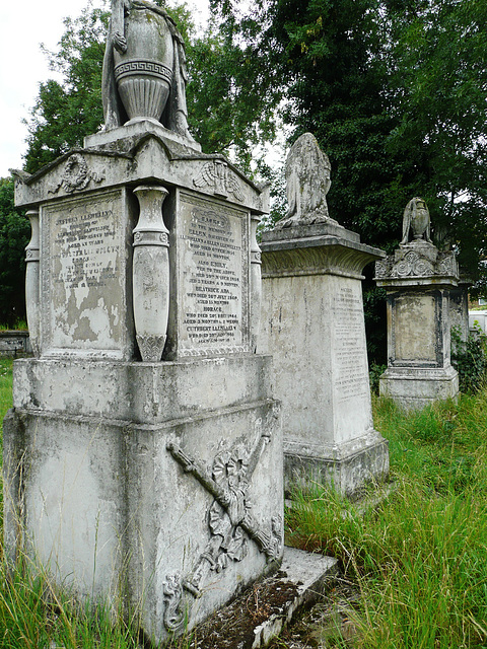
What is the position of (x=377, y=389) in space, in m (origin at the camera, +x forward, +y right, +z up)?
(9.74, 2.57, -1.25)

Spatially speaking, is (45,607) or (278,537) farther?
(278,537)

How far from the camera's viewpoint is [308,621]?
2.65m

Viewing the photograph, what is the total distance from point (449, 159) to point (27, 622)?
33.7 feet

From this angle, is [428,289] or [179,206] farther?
[428,289]

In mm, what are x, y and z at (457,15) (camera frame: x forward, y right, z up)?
(9266, 3890, 5627)

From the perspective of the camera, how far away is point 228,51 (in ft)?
45.1

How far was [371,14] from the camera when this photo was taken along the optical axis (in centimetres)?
1144

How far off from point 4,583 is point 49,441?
2.20 feet

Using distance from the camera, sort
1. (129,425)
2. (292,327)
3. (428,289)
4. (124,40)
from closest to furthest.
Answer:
(129,425) < (124,40) < (292,327) < (428,289)

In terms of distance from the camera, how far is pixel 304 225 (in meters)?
4.75

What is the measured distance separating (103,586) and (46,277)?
166 cm

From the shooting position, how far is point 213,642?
2.29m

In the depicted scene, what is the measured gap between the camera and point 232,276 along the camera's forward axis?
9.95 ft

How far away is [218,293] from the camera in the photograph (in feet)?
9.48

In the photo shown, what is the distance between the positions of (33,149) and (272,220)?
10.8m

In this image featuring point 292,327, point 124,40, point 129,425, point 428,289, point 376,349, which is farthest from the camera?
point 376,349

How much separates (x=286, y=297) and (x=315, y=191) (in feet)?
3.58

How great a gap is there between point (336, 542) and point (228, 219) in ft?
7.04

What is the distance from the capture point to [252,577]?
113 inches

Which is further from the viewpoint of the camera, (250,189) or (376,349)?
(376,349)

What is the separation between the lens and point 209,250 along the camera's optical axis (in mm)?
2812

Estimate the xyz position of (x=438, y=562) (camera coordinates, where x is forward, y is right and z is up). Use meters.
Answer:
(2.77, 1.06, -1.29)
